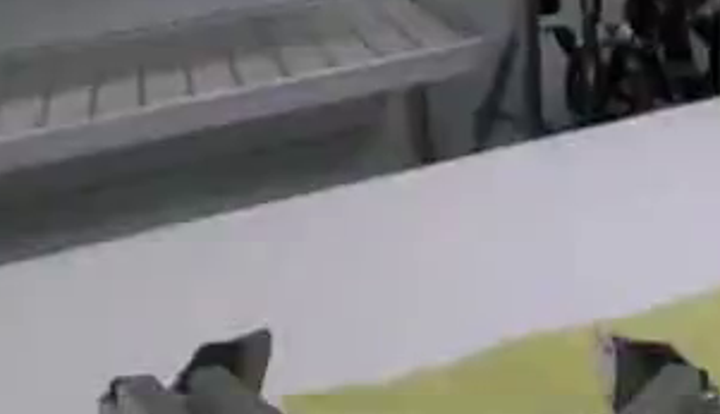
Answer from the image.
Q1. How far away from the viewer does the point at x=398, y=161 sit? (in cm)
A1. 136.4 cm

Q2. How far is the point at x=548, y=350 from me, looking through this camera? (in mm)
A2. 344 mm

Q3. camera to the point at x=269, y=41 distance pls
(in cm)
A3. 109.6 cm

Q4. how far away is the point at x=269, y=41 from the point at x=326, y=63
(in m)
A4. 0.145 m

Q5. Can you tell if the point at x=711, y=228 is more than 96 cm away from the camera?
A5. nope

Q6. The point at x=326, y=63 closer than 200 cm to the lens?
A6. yep

